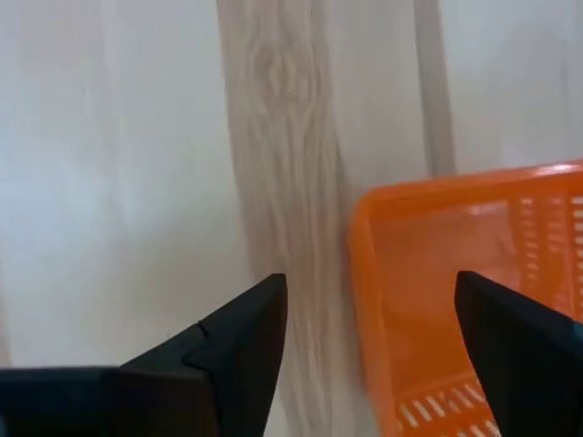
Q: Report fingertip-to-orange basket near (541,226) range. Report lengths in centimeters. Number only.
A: 15.3
